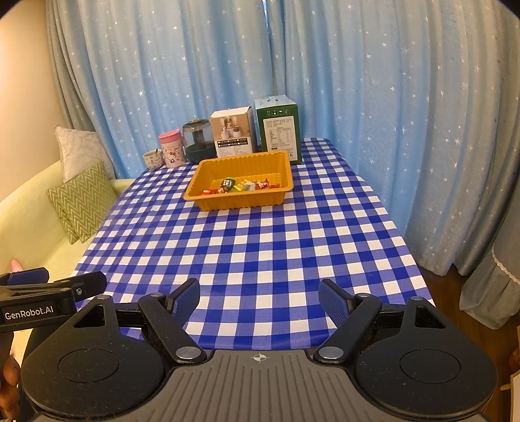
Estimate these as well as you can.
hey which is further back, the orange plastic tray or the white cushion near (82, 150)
white cushion
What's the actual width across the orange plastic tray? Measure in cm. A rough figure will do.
28
